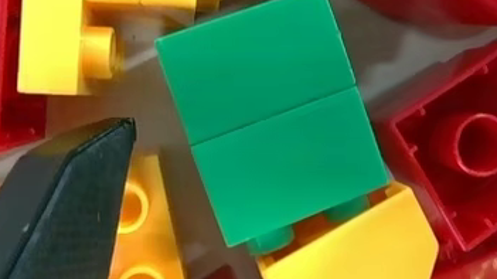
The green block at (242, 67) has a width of 0.7 inches.
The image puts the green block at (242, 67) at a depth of 3.7 inches.
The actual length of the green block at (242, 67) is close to 1.2 inches.
